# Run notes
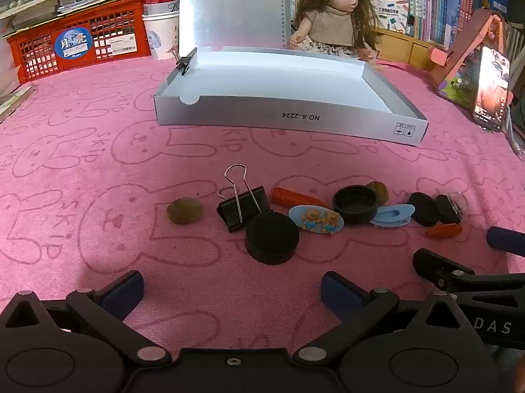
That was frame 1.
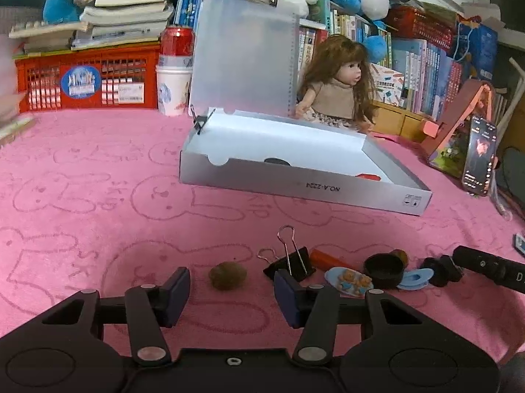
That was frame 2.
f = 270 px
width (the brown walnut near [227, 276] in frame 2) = 2.5cm
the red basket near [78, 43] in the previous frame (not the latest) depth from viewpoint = 47.0cm
